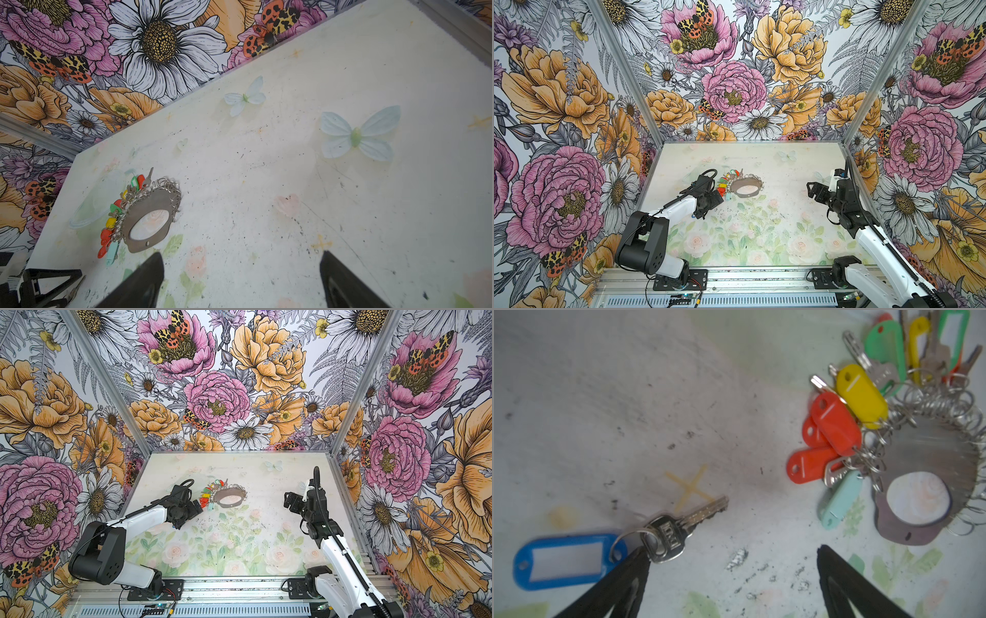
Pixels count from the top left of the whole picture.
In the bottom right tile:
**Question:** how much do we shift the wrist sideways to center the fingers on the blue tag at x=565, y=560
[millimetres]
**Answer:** Left: 87mm

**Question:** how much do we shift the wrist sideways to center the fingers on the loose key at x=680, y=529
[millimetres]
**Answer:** Left: 31mm

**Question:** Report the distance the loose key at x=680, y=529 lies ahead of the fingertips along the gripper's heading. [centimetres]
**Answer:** 1.5cm

